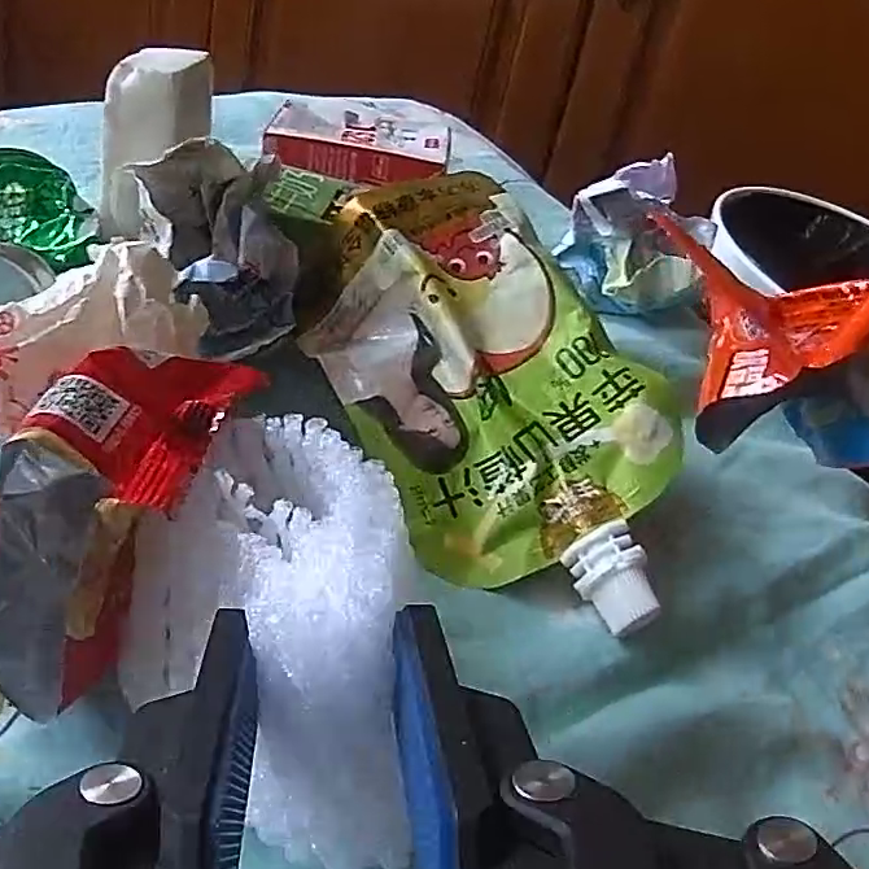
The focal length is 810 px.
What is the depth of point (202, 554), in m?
0.152
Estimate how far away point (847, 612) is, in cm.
21.1
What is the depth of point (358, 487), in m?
0.152
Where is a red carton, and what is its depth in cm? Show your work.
Position in the image: (352, 140)
Edge pixels: (268, 123), (448, 159)
Span in pixels = √((448 − 268)² + (159 − 123)²) = 184 px
Real span ≈ 8.5 cm
Depth = focal length × real span ÷ span in pixels = 810 × 8.5 ÷ 184 = 37.4 cm
